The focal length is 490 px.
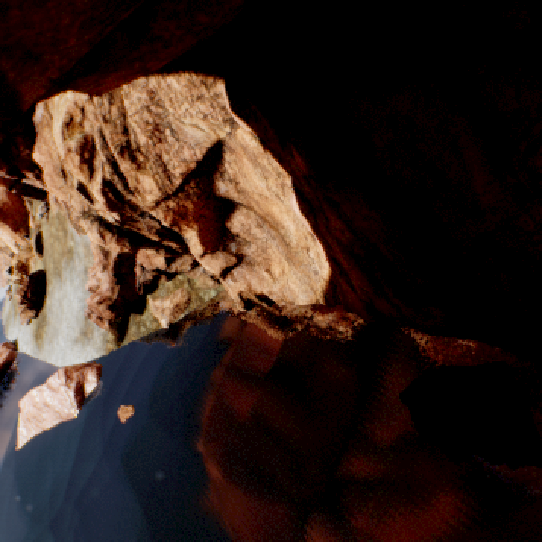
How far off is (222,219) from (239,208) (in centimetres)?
34

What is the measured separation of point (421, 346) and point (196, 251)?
3.79m

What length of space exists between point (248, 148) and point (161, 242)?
2.52 meters

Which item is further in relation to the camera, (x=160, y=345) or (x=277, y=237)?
(x=160, y=345)

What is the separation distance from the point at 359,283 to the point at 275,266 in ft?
6.70

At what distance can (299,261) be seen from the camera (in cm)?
701

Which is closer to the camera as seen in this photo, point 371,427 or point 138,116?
point 371,427

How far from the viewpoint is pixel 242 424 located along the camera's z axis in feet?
23.3

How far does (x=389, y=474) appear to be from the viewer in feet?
16.5

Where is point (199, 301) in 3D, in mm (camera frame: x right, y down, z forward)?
(-1442, 622, 9780)

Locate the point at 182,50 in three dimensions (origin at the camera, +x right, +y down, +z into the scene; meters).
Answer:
(-0.87, -2.17, 4.86)

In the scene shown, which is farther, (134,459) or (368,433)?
(134,459)

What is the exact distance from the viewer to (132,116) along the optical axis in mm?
6760

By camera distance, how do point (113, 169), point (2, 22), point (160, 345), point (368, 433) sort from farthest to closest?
point (160, 345)
point (113, 169)
point (368, 433)
point (2, 22)

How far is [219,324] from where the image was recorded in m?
8.87

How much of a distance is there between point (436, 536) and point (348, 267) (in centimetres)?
287

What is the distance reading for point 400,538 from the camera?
463 cm

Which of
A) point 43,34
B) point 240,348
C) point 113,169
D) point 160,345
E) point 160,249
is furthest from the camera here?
point 160,345

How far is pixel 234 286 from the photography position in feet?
26.0

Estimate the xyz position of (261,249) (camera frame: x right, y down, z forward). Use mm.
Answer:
(-142, -319, 7486)

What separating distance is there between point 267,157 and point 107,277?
627 cm

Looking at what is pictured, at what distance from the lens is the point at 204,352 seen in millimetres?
8768

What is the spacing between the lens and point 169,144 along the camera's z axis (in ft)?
22.3
